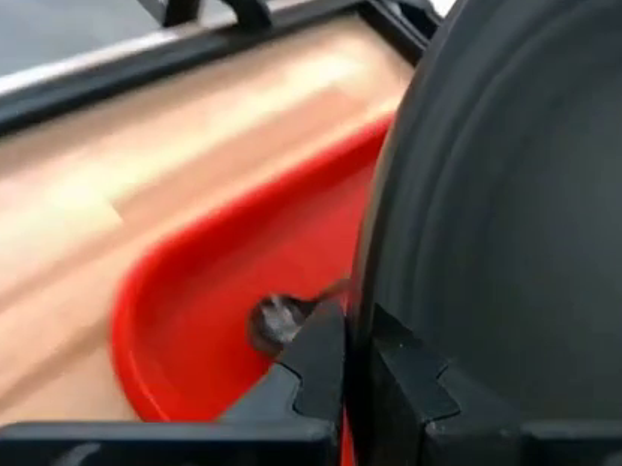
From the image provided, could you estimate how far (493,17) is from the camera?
0.338ft

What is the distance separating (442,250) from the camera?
0.12 meters

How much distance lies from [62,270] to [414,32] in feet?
1.34

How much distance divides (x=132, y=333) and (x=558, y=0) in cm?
21.8

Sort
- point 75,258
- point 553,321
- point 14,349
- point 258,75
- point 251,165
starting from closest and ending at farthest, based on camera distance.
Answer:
1. point 553,321
2. point 14,349
3. point 75,258
4. point 251,165
5. point 258,75

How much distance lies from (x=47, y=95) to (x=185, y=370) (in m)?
0.20

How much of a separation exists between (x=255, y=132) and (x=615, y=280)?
0.28m

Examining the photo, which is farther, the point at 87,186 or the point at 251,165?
the point at 251,165

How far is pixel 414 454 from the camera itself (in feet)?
0.20

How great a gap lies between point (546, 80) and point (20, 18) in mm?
1725

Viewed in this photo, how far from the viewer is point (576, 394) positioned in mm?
135

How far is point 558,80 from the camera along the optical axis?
0.392ft

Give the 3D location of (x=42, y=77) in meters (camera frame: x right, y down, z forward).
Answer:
(-0.174, -0.101, 0.313)

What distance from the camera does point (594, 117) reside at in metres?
0.13

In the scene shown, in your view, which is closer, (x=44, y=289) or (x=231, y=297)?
(x=44, y=289)

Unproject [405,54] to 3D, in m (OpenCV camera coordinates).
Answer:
(0.097, -0.183, 0.500)

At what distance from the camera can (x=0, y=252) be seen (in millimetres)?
260

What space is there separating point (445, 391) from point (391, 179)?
0.04 metres

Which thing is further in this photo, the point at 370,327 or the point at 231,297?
the point at 231,297

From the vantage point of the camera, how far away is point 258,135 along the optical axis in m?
0.37

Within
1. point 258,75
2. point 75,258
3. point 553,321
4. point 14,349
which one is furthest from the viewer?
point 258,75

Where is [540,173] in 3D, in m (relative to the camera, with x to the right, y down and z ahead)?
(0.058, -0.015, 0.123)

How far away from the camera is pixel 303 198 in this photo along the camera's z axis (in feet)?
1.12
